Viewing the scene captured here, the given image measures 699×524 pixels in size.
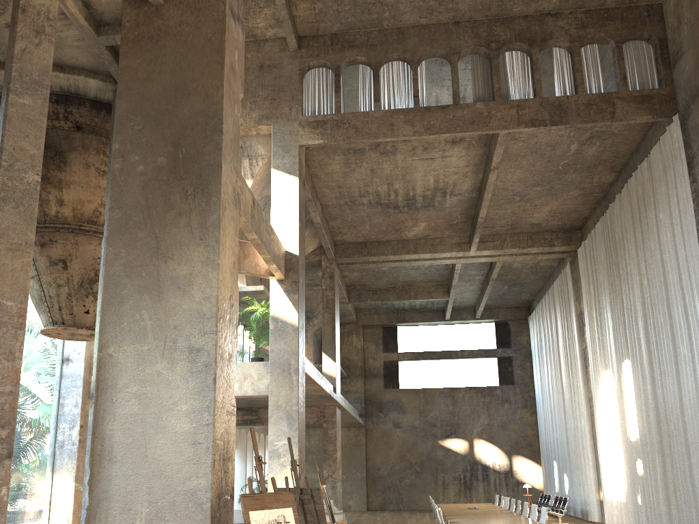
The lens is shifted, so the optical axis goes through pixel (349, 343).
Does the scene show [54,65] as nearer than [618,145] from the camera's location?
Yes

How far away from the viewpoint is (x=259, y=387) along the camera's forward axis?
12.6 metres

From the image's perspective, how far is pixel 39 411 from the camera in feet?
149

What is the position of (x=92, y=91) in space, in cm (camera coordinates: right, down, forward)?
(-316, -310, 738)

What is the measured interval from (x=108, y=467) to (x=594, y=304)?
52.5 ft

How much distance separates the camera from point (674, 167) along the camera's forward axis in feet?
40.7

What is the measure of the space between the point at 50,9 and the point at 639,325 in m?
13.6

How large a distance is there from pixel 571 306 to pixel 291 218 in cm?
1185

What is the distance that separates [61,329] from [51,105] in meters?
2.84

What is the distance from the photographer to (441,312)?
28.9 metres

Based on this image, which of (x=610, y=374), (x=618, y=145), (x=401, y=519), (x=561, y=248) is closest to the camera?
(x=618, y=145)

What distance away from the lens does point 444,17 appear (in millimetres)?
13326

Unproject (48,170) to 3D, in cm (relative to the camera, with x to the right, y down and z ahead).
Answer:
(-381, -219, 761)

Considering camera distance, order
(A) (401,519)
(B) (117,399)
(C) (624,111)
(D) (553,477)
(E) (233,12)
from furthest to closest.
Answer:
(D) (553,477) → (A) (401,519) → (C) (624,111) → (E) (233,12) → (B) (117,399)

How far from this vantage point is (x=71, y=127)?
753cm

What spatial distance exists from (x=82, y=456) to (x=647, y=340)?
12.8 metres

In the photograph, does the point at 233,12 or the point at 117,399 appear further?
the point at 233,12

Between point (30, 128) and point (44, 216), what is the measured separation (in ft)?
9.39

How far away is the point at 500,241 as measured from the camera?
19843 mm

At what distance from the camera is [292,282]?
494 inches

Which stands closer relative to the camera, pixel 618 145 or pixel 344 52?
pixel 344 52

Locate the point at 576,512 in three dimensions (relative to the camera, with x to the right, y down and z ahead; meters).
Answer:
(7.93, 5.91, 20.96)

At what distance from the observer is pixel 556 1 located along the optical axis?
12.9 meters
